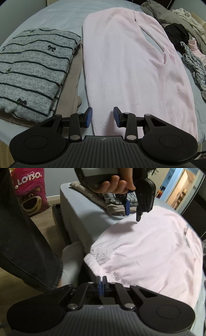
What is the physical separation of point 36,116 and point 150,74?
290mm

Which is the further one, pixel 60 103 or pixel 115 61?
pixel 115 61

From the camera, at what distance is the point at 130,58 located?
26.3cm

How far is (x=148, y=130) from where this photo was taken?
69 millimetres

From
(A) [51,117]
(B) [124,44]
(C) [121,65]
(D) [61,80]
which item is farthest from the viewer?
(B) [124,44]

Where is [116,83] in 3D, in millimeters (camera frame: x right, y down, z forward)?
(28, -7, 215)

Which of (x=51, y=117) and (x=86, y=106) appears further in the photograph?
(x=86, y=106)

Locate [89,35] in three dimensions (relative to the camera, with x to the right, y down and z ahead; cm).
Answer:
(-4.4, -16.0, 27.1)

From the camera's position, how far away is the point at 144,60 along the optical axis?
0.280 metres

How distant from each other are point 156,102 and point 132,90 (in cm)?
7.6

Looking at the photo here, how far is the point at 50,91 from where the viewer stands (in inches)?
5.64

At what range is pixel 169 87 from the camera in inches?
9.86

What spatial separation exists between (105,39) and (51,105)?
24.1 cm

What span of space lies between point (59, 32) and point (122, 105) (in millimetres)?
205

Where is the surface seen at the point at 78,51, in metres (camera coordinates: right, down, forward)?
(-0.065, -0.091, 0.232)

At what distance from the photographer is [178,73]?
0.266m

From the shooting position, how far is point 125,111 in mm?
189

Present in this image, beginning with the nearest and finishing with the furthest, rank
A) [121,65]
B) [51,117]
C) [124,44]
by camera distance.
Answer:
[51,117], [121,65], [124,44]

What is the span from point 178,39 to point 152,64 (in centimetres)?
45.0

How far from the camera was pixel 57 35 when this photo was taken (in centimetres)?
16.1

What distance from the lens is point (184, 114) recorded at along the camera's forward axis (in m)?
0.200

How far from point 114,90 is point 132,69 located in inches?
3.41

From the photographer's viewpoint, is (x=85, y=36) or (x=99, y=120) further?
(x=85, y=36)
